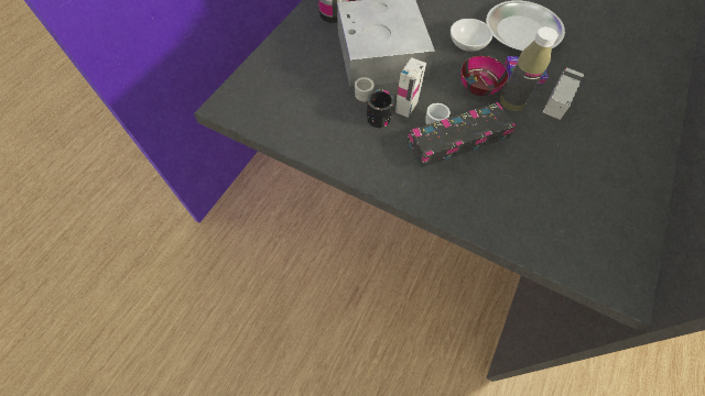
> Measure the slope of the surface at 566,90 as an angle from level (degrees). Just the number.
0
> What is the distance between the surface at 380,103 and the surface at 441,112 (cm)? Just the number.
11
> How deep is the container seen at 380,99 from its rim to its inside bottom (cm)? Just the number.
4
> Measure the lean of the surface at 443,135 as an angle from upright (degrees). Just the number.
90
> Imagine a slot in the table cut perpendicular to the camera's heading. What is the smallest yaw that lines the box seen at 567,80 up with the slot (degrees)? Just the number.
59
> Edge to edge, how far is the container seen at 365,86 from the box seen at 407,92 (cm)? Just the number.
5
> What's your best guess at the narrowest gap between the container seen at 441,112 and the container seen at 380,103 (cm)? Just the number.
6
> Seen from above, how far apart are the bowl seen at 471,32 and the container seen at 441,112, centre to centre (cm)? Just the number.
22
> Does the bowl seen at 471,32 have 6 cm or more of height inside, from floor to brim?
No.
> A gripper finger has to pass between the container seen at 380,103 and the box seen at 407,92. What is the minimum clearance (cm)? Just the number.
1
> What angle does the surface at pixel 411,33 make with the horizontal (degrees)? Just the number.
0
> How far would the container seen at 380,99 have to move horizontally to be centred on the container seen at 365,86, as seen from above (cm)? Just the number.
6
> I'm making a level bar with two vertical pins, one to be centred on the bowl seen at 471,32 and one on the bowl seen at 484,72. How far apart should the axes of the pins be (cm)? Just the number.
12
